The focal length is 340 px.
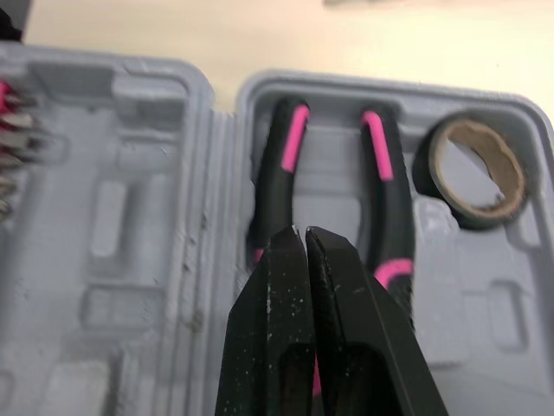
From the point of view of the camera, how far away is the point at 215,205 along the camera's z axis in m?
0.103

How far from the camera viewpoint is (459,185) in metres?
0.127

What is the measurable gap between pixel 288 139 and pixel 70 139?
0.260 feet

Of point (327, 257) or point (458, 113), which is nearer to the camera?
point (327, 257)

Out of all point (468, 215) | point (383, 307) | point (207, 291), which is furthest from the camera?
point (468, 215)

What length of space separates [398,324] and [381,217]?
5.7cm

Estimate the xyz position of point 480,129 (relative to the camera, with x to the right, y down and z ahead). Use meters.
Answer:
(0.079, -0.032, 0.130)

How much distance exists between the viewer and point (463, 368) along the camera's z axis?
11.1 centimetres

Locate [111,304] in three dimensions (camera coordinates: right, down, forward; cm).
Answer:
(-5.3, 3.0, 10.7)

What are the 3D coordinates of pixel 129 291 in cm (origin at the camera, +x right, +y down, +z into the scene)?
(-4.8, 2.6, 10.8)

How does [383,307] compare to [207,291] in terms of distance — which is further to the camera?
[207,291]

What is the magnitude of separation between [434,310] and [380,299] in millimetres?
55

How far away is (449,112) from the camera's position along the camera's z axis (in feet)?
0.417

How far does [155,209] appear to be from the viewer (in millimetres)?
115

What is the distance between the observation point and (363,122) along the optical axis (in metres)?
0.124

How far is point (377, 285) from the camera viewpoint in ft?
0.221

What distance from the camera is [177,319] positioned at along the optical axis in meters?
0.092

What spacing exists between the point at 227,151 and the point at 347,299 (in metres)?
0.065

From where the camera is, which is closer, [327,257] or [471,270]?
[327,257]

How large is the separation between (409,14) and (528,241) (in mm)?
121

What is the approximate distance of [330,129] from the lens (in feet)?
0.443

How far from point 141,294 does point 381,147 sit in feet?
0.310

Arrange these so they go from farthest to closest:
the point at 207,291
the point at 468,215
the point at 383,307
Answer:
1. the point at 468,215
2. the point at 207,291
3. the point at 383,307
